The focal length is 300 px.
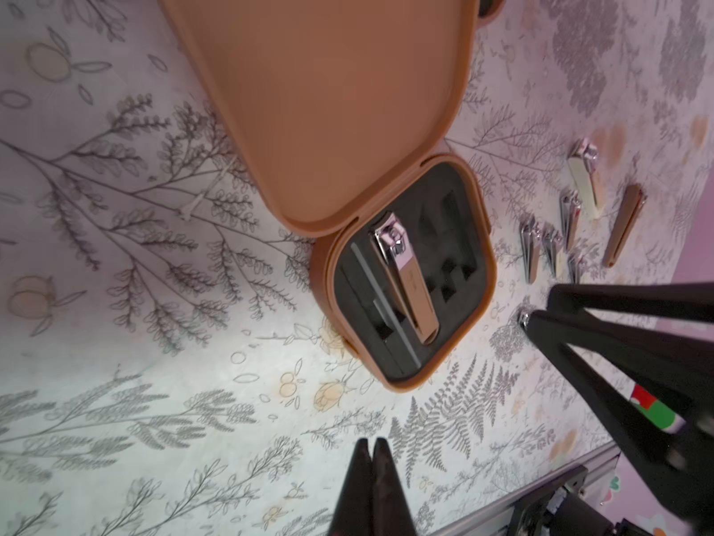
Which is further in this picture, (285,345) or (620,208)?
(620,208)

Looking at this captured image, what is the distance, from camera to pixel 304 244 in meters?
0.142

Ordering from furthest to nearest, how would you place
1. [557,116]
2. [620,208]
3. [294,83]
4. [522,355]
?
[620,208]
[522,355]
[557,116]
[294,83]

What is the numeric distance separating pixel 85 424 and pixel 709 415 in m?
0.210

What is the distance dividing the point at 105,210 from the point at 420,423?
206 mm

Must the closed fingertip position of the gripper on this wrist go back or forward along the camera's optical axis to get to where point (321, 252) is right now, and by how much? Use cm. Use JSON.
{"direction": "forward", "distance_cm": 4.3}

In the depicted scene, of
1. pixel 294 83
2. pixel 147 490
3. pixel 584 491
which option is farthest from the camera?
pixel 584 491

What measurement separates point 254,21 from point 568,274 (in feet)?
1.003

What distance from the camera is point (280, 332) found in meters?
0.144

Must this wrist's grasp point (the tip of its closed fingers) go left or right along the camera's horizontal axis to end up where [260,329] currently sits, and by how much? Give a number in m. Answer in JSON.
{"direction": "left", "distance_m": 0.050}

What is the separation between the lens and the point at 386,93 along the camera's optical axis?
122mm

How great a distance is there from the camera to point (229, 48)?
91 millimetres

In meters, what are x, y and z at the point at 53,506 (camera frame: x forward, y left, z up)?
(0.114, 0.111, -0.082)

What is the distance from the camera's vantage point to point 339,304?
0.455 ft

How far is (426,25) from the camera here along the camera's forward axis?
12.1 cm

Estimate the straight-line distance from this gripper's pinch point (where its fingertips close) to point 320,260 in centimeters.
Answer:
7.4

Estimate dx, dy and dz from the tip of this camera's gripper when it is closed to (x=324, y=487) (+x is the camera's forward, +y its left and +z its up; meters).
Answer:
(0.084, 0.025, -0.070)

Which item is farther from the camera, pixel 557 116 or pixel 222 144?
pixel 557 116

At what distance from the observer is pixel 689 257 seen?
470mm

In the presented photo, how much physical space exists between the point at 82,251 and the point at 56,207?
1.4 centimetres

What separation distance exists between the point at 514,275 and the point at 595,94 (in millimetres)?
156

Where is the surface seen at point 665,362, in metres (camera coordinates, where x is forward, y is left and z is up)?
(0.094, -0.105, -0.030)

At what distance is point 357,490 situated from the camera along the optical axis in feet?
0.224

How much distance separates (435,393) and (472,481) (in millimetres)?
127

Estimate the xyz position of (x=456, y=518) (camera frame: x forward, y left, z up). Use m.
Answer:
(0.266, -0.093, -0.218)

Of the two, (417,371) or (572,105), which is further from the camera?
(572,105)

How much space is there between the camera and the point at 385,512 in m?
0.064
